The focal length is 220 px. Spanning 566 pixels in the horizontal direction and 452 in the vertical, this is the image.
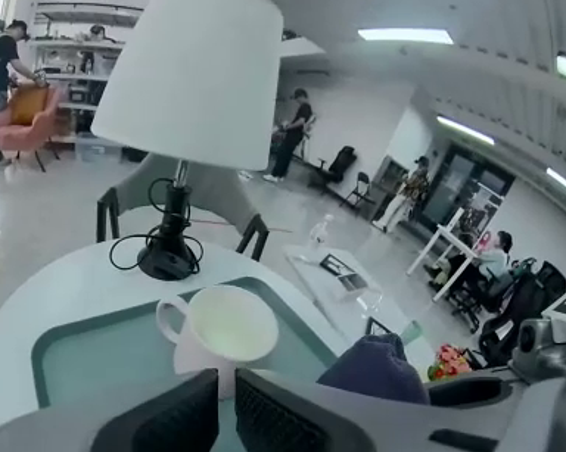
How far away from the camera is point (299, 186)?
14.742 ft

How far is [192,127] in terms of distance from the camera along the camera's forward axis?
0.544ft

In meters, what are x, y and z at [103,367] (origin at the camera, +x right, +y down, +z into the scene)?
(-0.172, 0.139, 0.145)

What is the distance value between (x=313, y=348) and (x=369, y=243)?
125.11 inches

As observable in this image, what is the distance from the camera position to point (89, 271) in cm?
23.2

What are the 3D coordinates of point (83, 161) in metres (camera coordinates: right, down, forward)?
(-2.275, -0.887, 1.961)

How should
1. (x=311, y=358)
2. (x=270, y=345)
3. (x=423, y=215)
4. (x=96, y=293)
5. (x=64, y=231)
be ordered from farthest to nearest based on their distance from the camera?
(x=423, y=215) > (x=64, y=231) > (x=311, y=358) > (x=96, y=293) > (x=270, y=345)

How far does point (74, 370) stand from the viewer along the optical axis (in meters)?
0.12

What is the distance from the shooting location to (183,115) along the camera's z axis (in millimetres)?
161

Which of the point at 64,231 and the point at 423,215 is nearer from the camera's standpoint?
the point at 64,231

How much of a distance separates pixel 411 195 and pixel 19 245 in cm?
519.3

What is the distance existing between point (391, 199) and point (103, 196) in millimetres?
4653

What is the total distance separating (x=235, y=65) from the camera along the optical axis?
0.579 feet

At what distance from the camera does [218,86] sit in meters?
0.17

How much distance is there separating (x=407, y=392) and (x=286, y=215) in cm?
272.4

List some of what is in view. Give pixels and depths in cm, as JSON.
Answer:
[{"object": "teal tray", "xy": [92, 351], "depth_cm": 15.1}, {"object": "mug", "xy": [229, 324], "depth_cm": 17.2}]

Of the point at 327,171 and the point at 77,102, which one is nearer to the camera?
the point at 77,102

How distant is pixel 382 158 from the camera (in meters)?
4.35
